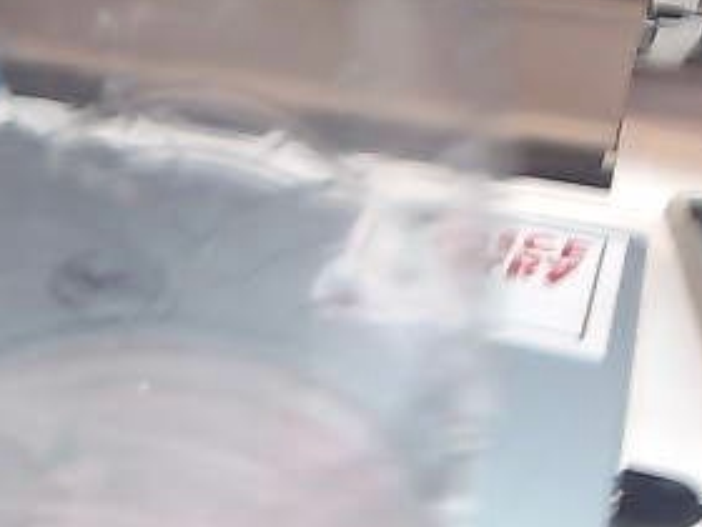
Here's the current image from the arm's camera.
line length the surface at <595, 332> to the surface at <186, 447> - 0.143 meters
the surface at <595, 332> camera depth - 0.370 meters
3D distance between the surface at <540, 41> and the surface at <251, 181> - 0.206 meters
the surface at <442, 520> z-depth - 0.280 meters
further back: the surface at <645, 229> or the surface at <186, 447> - the surface at <645, 229>
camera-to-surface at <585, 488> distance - 0.298 meters
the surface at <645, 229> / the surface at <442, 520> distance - 0.246 meters
